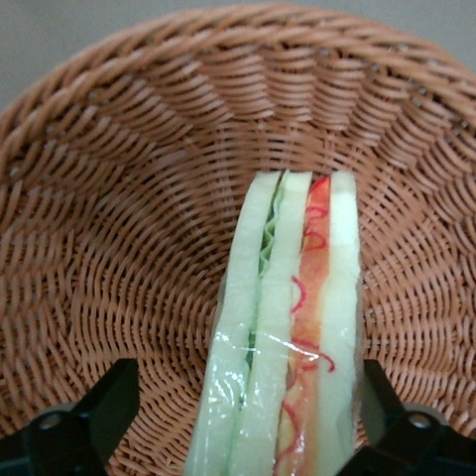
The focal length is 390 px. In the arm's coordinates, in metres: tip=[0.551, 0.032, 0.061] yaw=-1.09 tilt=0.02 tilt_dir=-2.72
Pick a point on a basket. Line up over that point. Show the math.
Basket: at (104, 185)
Going straight down, the gripper lands at: (251, 366)
Offset right in the picture ≈ -0.075 m
Offset up in the picture ≈ 0.075 m
Picture right, in the arm's axes = (cos(yaw), sin(yaw)) = (cos(-1.09), sin(-1.09)) = (0.462, -0.887)
Picture up, in the arm's axes = (-sin(yaw), cos(yaw)) = (0.887, 0.462)
Move = offset right · picture right + offset up · picture up = -0.075 · (0.462, -0.887) + 0.075 · (0.887, 0.462) = (0.032, 0.101) m
New position = tip + move = (0.551, 0.032) + (0.032, 0.101) = (0.583, 0.133) m
Length of the move = √(0.032² + 0.101²) = 0.106 m
Lined up already (within 0.02 m)? 0.106 ≥ 0.02, so no
